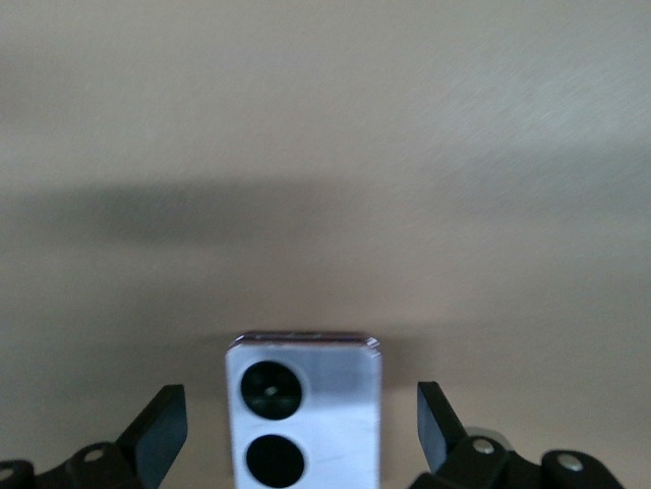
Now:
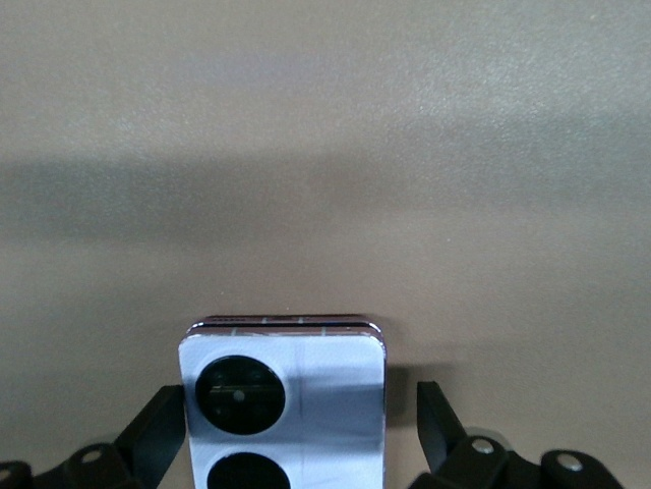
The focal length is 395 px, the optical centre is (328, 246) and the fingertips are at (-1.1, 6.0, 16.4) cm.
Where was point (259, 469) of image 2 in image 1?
[283, 447]
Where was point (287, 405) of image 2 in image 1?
[305, 399]
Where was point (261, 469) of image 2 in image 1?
[285, 447]
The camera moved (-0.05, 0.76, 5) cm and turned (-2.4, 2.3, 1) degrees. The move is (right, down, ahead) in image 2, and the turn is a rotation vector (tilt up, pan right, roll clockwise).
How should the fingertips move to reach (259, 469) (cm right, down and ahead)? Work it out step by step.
Match in image 1: (283, 447)
Lens distortion: small
Corrected for the turn = (283, 447) rotated by (2.4, -2.3, -1) degrees = (271, 428)
Shift in y = 428 - 469 = -41 px
Pixels from centre = 428 - 246 = 182 px
Depth = (focal length * move down - pixels from centre * move ahead) / shift = (395 * 0.76 - 182 * 5) / (-41) = (300.2 - 910) / (-41) = -609.8 / (-41) = 14.9 cm
Right of the camera = (x - centre x) * depth / focal length = (259 - 328) * 14.9 / 395 = -2.6 cm
Down from the camera = (y - centre y) * depth / focal length = (469 - 246) * 14.9 / 395 = 8.4 cm
From the fingertips = (right, down, depth) - fingertips = (-2.6, 8.4, 14.9) - (-1.1, 6.0, 16.4) = (-1.5, 2.4, -1.5) cm
Between the fingers? no
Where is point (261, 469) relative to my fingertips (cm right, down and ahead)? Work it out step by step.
Match in image 1: (285, 447)
Lens distortion: small
Corrected for the turn = (285, 447) rotated by (2.4, -2.3, -1) degrees = (273, 428)
Shift in y = 428 - 469 = -41 px
Pixels from centre = 428 - 246 = 182 px
Depth = (focal length * move down - pixels from centre * move ahead) / shift = (395 * 0.76 - 182 * 5) / (-41) = (300.2 - 910) / (-41) = -609.8 / (-41) = 14.9 cm
Right of the camera = (x - centre x) * depth / focal length = (261 - 328) * 14.9 / 395 = -2.5 cm
Down from the camera = (y - centre y) * depth / focal length = (469 - 246) * 14.9 / 395 = 8.4 cm
From the fingertips = (right, down, depth) - fingertips = (-2.5, 8.4, 14.9) - (-1.1, 6.0, 16.4) = (-1.4, 2.4, -1.5) cm
Between the fingers? no
